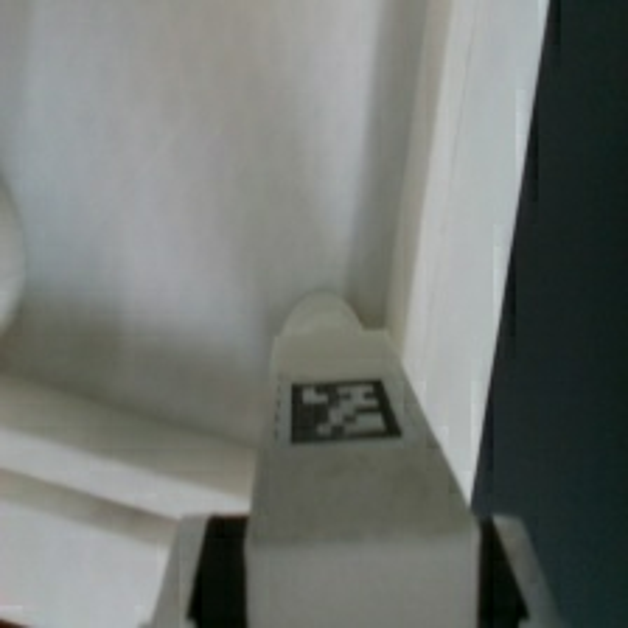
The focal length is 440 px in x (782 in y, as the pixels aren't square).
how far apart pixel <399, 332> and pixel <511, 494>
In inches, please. 2.6in
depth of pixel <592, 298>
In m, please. 0.161m
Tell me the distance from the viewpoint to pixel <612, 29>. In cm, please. 15.3cm
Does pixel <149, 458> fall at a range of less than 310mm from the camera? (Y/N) Y
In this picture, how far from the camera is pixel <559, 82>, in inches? 6.0in
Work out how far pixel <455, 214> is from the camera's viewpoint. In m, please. 0.126m
